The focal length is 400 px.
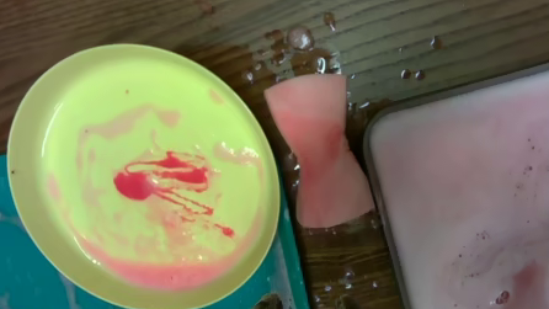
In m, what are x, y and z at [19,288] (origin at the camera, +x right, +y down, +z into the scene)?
(-0.205, 0.108, 0.332)

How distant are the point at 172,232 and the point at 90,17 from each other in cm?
16.6

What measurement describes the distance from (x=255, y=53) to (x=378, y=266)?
0.176 m

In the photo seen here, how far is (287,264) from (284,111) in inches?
4.50

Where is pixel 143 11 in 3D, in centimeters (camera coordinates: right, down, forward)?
(-9.2, -10.1, 29.5)

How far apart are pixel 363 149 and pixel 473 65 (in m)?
0.092

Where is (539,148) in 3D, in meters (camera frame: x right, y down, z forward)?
(0.176, -0.004, 0.250)

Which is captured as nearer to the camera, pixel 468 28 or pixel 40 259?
pixel 468 28

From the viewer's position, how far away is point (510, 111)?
251mm

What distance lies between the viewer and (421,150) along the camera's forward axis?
26.3cm

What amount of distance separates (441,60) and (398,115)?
0.151ft

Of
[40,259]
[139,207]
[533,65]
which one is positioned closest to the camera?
[533,65]

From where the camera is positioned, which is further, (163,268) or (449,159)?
(163,268)

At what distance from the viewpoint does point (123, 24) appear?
0.298 meters

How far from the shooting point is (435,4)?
10.20 inches

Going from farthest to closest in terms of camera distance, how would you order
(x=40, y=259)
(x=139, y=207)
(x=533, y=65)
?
1. (x=40, y=259)
2. (x=139, y=207)
3. (x=533, y=65)

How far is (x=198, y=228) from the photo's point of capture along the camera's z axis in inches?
11.41

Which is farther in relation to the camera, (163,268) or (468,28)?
(163,268)

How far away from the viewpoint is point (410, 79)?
10.48 inches

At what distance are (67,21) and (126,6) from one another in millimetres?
47

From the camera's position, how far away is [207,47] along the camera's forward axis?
0.289 m

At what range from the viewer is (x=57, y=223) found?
0.294 metres

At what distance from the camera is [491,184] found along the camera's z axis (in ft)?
0.844
